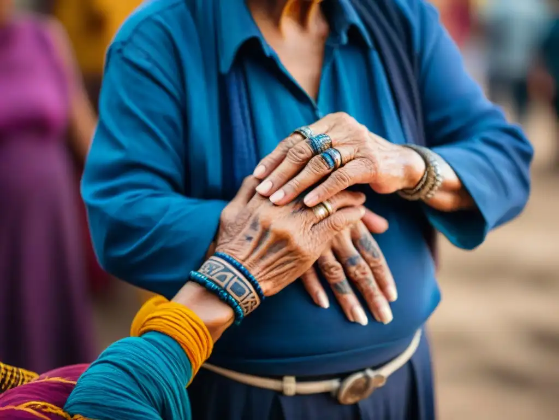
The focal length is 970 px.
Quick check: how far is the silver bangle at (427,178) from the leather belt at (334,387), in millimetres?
282 mm
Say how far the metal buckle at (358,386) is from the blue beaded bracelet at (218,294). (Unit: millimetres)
245 mm
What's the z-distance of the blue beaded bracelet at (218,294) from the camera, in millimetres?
1074 mm
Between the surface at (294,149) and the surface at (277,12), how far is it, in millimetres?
215 mm
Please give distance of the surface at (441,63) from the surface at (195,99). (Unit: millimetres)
346 mm
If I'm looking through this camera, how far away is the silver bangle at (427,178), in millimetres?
1188 mm
